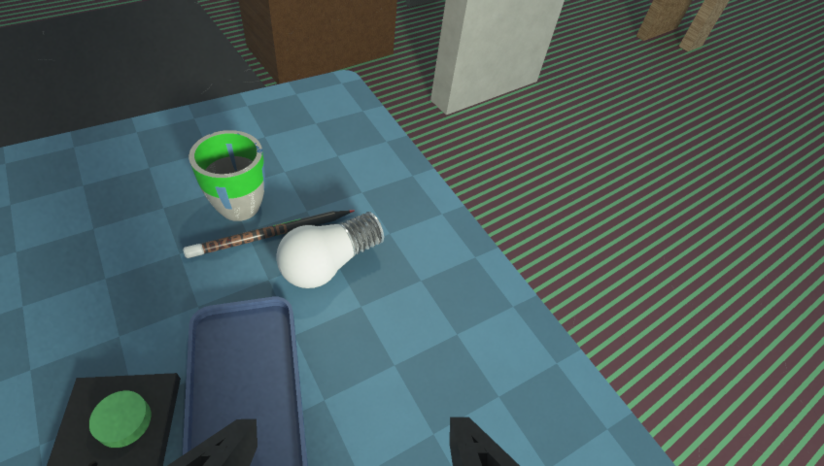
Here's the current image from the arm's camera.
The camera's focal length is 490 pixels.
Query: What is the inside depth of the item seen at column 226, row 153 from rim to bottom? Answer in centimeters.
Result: 5 centimeters
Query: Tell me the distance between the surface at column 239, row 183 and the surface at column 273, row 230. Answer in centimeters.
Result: 5 centimeters
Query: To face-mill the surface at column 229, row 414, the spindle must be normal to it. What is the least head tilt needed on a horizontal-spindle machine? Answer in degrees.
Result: 90 degrees
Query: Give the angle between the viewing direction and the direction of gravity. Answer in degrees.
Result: 39 degrees
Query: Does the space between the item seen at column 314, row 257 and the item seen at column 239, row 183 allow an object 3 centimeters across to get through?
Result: yes
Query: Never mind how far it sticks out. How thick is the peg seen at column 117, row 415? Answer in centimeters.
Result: 3 centimeters
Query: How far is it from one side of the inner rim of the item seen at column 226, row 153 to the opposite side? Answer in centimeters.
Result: 4 centimeters
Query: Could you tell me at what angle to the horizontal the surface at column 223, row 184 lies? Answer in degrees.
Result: 89 degrees
